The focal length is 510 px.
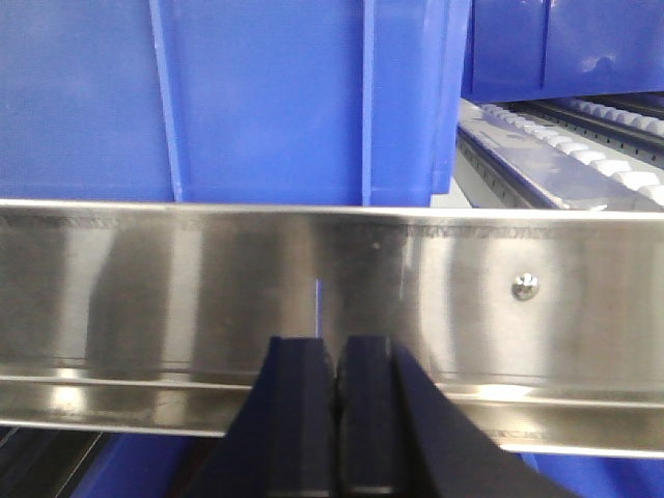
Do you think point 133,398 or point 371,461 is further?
point 133,398

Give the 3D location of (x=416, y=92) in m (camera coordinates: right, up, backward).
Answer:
(0.032, 0.053, -0.194)

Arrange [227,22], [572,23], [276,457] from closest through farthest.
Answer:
[276,457], [227,22], [572,23]

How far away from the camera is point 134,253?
7.99 inches

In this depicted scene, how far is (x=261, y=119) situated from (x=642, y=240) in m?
0.146

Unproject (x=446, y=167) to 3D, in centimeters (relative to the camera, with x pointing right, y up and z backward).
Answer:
(4.6, 2.6, -20.6)

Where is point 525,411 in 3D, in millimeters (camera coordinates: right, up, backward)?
(77, -72, -206)

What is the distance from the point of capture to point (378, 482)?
0.238 ft

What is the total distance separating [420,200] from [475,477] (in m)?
0.147

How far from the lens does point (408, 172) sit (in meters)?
0.203

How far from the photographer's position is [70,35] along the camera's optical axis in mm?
197

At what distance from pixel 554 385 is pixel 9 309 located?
222mm

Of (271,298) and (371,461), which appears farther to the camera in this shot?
(271,298)

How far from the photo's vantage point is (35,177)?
0.215 metres

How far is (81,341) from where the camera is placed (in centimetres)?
21.4

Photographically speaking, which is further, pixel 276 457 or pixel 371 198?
pixel 371 198

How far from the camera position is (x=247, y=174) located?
209 millimetres

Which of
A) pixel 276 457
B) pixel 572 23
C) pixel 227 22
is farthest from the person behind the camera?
pixel 572 23

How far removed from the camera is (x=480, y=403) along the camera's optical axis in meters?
0.206

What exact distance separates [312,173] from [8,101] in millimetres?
125

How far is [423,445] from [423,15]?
15.5 cm

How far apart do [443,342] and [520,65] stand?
59.6cm

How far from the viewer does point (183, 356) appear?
0.695 feet
